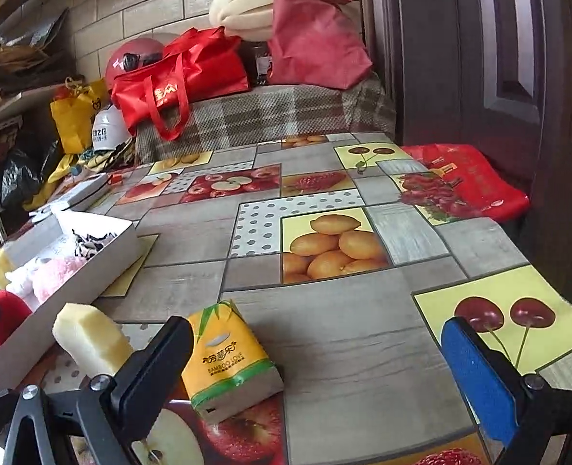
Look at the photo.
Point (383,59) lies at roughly 72.2 centimeters from the camera.
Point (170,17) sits 86.2 centimeters from the camera.
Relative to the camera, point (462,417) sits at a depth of 12.0 centimeters.
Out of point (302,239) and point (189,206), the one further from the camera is point (189,206).
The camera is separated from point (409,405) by 13.8 centimeters.
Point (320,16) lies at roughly 62.0 centimeters from the camera.
